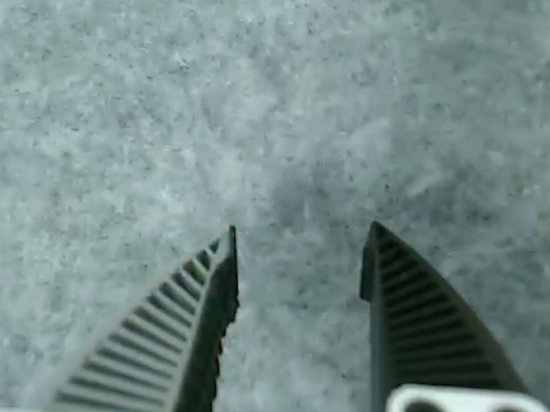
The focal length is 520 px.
The range from the camera to point (138, 355) is 3.7 inches.
Point (527, 17) appears at a camera distance of 6.4 inches.
In this image, the depth of the carpet at (272, 45) is roughly 6.5 inches.
The distance between the lens and point (79, 79) is 6.6 inches.
Looking through the camera, point (348, 80) is about 6.4 inches away.
